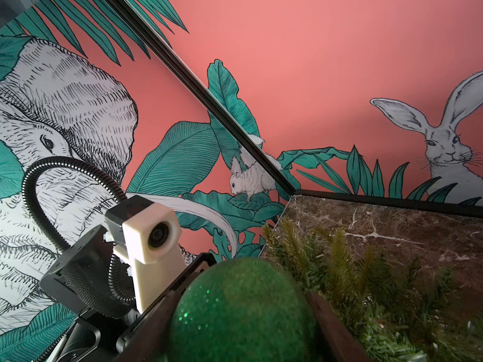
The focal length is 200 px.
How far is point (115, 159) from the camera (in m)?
0.598
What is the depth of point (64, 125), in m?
0.540
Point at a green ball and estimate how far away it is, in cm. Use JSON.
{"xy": [243, 317], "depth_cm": 6.7}
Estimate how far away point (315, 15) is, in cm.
34.5
